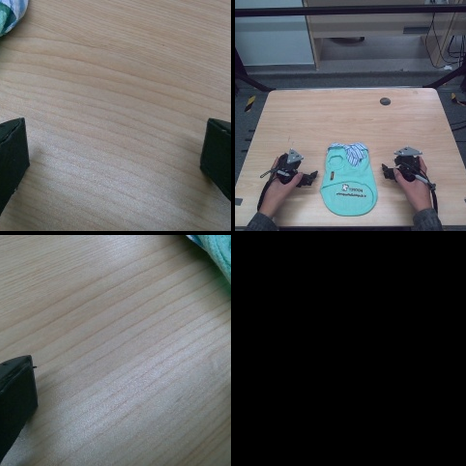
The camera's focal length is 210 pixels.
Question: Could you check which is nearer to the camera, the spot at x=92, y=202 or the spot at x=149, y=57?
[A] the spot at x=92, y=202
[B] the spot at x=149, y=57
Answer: A

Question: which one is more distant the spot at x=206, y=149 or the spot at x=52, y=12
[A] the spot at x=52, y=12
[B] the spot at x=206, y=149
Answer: A

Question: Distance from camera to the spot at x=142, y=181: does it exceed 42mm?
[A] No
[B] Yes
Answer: B

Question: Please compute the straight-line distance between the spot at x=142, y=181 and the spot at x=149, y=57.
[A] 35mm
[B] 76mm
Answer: B

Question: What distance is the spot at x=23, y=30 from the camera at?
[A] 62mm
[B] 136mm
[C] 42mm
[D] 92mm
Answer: B

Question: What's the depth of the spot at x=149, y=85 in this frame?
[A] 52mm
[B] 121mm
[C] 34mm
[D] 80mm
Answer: B

